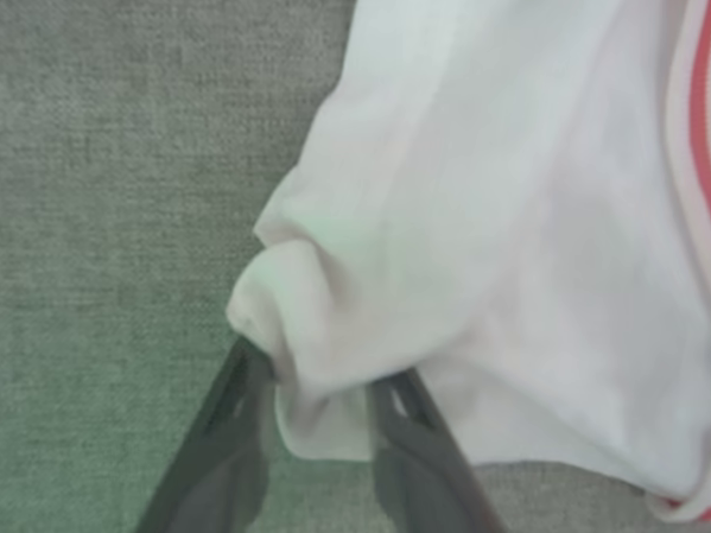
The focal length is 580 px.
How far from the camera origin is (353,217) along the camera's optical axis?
0.306ft

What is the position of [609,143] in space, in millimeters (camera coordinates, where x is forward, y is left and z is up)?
(99, -43, 21)

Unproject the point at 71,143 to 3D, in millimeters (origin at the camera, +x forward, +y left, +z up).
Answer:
(95, 48, 21)

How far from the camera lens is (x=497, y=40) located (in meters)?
0.09

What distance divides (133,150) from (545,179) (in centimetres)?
6.8

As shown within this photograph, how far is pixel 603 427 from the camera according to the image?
104mm

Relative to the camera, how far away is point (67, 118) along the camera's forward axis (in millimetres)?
95

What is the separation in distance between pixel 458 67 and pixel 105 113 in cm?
5.9

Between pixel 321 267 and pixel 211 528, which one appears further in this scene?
pixel 321 267

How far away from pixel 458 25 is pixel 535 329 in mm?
53

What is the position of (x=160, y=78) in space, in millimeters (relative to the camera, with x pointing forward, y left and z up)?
(96, 33, 32)

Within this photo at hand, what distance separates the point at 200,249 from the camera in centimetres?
10.0

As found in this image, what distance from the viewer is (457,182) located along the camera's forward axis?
0.302 ft

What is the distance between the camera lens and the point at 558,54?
91 millimetres

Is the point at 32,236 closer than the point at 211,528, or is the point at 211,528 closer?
the point at 211,528

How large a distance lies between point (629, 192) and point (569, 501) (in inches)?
2.46

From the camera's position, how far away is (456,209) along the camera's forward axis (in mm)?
92

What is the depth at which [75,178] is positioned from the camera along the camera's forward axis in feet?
0.31

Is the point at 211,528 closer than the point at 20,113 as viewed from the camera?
Yes

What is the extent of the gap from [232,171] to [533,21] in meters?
0.06

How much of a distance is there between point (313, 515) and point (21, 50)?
0.320 ft
